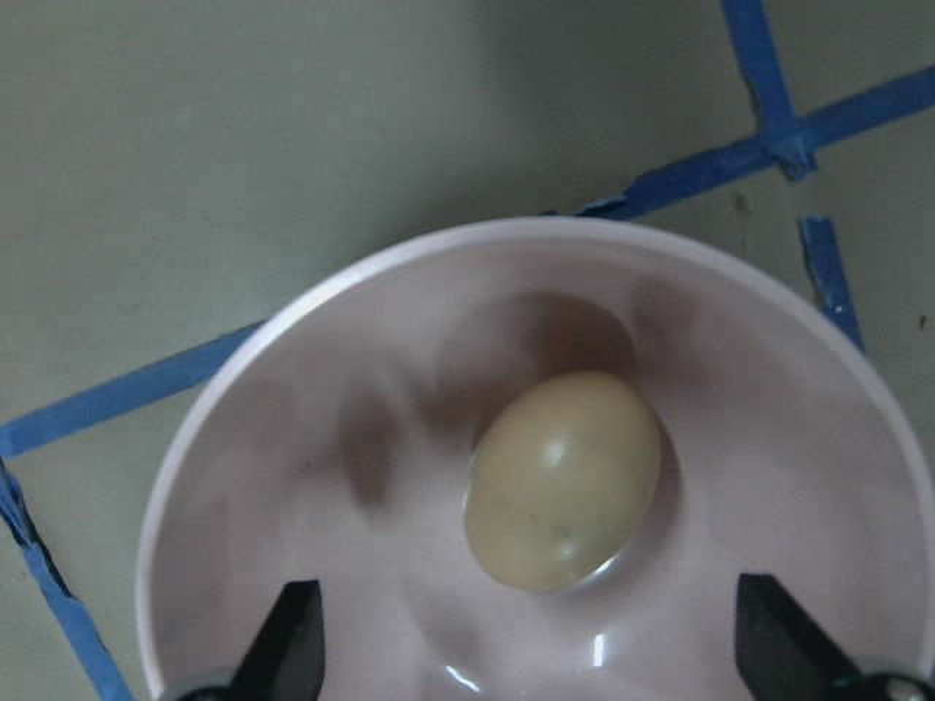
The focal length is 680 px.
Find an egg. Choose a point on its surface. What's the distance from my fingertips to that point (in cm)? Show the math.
Where the fingertips would meet: at (523, 595), depth ≈ 16.0 cm
Egg: at (566, 463), depth ≈ 15.4 cm
Forward = object depth − fingertip depth = 15.4 − 16.0 = -0.6 cm
Right of the fingertips ≈ 0.9 cm
Down from the fingertips ≈ -3.2 cm
Straight-line distance = √(forward² + right² + down²) = √((-0.6)² + 0.9² + (-3.2)²) = 3.4 cm
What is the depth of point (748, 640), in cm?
13.9
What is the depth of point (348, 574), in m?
0.185
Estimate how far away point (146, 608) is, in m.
0.128
